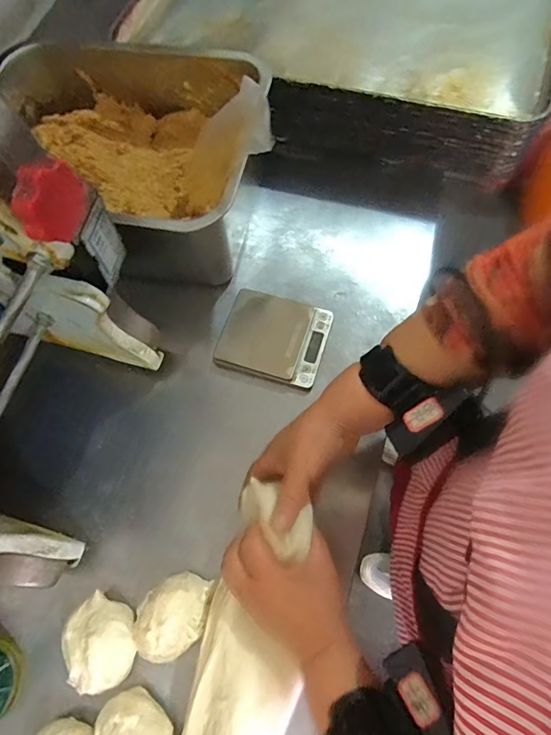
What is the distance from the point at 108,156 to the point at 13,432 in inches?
14.44

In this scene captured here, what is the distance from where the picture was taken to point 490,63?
58.5 centimetres

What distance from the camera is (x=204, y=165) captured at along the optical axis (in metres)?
0.484

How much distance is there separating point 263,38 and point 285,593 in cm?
72.5

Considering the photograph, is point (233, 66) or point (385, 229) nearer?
point (233, 66)

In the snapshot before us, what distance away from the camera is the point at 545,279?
292mm

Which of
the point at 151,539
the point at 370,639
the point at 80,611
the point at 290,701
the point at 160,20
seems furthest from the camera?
the point at 370,639

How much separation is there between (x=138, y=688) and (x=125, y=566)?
0.112 metres

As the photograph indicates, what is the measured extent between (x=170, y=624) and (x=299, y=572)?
14.3 cm

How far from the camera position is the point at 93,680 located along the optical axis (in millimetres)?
403

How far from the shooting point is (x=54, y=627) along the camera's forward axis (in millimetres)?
465

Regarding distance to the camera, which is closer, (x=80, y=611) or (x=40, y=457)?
(x=80, y=611)

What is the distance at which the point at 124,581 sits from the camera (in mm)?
465

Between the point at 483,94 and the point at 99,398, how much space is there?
619 mm

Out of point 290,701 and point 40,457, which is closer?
point 290,701

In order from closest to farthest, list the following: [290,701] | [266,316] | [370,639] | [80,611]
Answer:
[290,701] → [80,611] → [266,316] → [370,639]

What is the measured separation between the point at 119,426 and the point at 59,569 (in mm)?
157

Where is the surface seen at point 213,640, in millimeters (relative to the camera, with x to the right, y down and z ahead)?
(-57, 252, 404)

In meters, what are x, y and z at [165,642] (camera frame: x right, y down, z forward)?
(-0.102, 0.257, 0.408)

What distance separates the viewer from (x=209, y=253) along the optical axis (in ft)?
1.879

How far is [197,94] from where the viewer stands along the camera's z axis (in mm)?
563

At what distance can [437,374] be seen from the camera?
33.9 centimetres

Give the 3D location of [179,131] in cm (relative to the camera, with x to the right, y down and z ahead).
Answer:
(-12.9, -31.7, 58.6)
